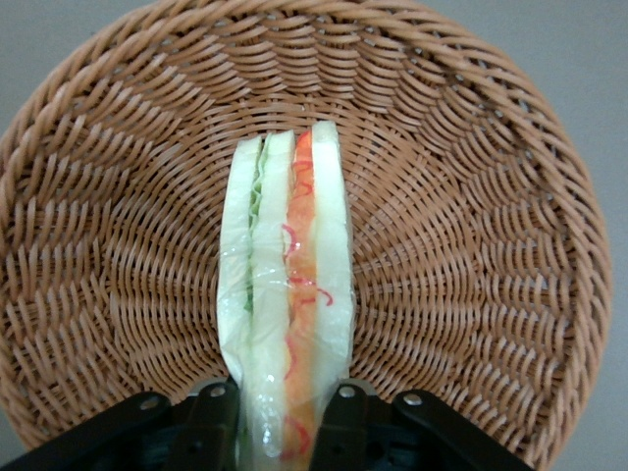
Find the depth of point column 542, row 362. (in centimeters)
Looks like 18.6 cm.

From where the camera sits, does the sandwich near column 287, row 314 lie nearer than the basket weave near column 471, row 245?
Yes

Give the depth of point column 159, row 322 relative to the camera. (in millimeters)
That's 220 mm.

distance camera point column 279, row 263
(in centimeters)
The depth is 13.6 cm.

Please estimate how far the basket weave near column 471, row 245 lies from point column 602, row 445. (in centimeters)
Around 16.9 cm.

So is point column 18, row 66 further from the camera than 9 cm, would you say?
Yes

